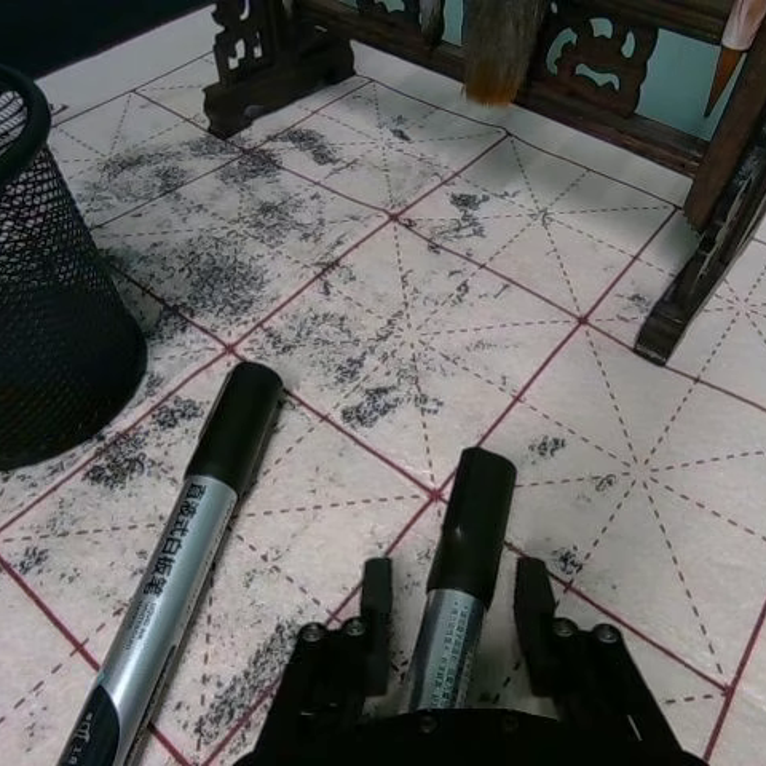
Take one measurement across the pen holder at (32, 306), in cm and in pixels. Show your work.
Physical span: about 12.0 cm
Opposite edges: (32, 80), (32, 463)
Apparent span = 463 - 80 = 383 px
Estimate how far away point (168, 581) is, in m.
0.175
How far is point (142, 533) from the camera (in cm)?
19.9
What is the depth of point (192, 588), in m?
0.179
